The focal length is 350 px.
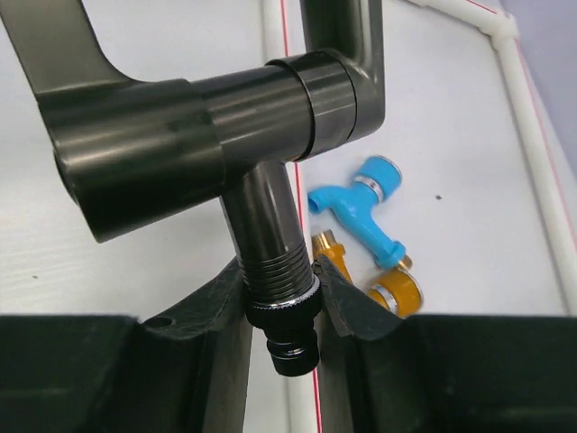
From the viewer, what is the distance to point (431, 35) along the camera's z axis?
0.45 meters

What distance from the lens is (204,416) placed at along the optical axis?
0.224 ft

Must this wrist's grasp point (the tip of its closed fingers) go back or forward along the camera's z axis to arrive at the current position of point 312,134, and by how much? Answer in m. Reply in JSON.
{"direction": "back", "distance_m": 0.051}

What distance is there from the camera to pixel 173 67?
0.29 m

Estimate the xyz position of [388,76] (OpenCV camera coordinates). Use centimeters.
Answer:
(11.0, -15.7, 39.4)

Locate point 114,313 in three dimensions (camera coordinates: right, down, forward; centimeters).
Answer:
(-11.0, 6.1, 22.1)

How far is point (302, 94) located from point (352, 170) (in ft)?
0.81

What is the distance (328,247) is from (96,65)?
21.4 centimetres

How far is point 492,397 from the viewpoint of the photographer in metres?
0.03

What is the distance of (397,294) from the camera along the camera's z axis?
10.82 inches

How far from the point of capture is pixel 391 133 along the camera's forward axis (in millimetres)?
370

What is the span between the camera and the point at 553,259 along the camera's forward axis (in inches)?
16.86

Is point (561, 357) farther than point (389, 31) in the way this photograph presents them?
No

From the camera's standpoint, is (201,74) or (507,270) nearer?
(201,74)

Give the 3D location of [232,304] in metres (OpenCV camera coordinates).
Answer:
(-0.015, 0.022, 0.090)

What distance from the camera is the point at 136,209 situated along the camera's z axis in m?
0.08

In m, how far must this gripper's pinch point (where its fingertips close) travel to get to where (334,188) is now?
0.16

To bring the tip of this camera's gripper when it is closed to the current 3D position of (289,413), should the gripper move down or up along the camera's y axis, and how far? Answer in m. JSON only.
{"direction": "down", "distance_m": 0.121}

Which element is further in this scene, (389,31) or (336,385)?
(389,31)

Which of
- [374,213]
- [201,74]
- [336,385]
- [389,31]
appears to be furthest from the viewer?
[389,31]

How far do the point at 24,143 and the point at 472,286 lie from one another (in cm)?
40.0

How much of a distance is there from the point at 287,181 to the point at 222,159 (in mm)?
22

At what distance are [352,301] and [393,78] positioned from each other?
369 millimetres

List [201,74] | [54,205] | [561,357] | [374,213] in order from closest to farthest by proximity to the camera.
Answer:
[561,357] < [54,205] < [201,74] < [374,213]

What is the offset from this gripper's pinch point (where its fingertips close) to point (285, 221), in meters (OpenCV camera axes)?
(0.002, -0.016, -0.051)

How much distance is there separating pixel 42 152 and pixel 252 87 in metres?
0.21

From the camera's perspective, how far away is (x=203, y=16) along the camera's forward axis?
312 mm
